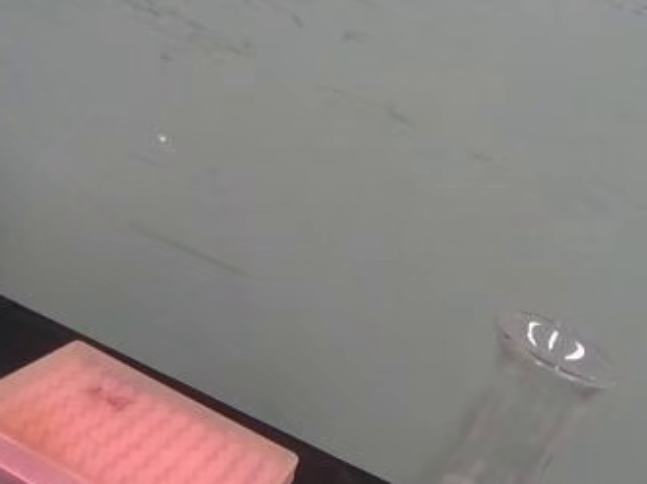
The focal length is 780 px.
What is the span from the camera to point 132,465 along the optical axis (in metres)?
0.279

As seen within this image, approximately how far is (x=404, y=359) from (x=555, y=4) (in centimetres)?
30.3

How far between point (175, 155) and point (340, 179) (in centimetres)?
15.2

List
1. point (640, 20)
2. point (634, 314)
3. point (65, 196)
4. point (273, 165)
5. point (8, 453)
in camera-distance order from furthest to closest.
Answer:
point (65, 196)
point (273, 165)
point (634, 314)
point (640, 20)
point (8, 453)

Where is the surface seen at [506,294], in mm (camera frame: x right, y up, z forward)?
(150, -45, 650)

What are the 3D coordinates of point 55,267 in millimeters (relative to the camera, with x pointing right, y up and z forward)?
(-268, -25, 758)

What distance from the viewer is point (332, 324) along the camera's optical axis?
2.276 ft

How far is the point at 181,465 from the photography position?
28.9cm

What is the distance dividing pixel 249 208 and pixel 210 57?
13.1 cm

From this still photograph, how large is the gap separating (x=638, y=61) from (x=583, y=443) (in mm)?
308

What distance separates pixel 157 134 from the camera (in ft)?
2.285

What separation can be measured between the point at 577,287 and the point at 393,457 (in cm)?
22.5

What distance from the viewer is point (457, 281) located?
65.7 cm

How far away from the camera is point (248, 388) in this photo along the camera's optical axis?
73.1cm

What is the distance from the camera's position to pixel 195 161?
0.693 metres

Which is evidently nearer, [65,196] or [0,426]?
[0,426]

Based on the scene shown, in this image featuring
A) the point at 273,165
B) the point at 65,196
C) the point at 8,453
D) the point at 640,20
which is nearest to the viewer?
the point at 8,453

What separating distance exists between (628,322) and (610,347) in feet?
0.082

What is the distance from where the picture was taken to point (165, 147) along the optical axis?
0.698m

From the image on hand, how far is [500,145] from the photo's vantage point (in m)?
0.626

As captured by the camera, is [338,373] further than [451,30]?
Yes

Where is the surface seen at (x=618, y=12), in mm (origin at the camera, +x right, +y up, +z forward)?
(208, 161, 588)

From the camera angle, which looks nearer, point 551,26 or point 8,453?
point 8,453
